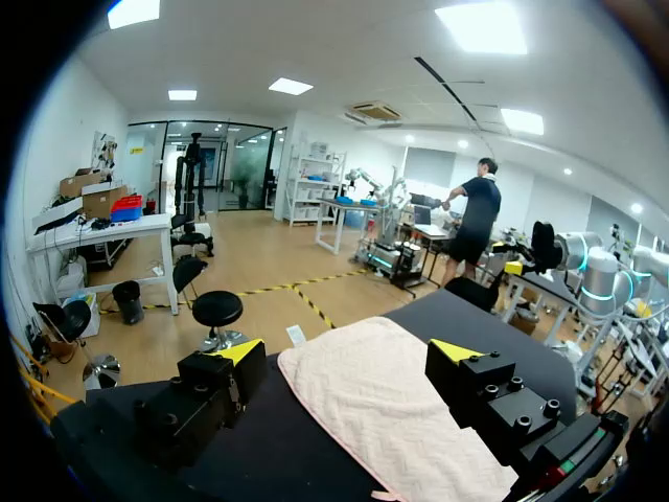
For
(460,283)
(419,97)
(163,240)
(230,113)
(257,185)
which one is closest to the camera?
(163,240)

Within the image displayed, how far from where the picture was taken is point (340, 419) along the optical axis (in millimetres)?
284

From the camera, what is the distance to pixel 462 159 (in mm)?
3785

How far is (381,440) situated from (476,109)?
3.05 metres

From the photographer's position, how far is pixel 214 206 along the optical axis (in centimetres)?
364.0

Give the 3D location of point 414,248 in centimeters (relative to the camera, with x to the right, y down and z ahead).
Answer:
(83.3, -12.5, 251.2)

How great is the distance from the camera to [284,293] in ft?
6.07

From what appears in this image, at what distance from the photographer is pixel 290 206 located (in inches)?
141.84

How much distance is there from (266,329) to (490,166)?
7.726 feet

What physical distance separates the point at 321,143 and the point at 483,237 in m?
2.85

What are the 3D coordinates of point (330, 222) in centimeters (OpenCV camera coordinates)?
(-24.2, -70.5, 420.1)

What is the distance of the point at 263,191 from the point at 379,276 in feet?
9.72

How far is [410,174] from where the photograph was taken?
15.123 feet

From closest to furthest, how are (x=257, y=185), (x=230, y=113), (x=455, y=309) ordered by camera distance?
(x=455, y=309), (x=230, y=113), (x=257, y=185)

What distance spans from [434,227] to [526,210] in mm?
2581

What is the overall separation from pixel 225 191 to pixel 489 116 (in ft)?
14.67

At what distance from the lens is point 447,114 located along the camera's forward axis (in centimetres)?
230.3

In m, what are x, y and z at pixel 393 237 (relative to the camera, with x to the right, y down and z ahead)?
(0.635, -0.268, 2.760)

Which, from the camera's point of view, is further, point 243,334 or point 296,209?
point 296,209

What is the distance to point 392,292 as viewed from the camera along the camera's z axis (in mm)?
2214

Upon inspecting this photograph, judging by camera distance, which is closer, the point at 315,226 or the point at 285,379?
the point at 285,379

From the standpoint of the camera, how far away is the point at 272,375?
0.34 meters
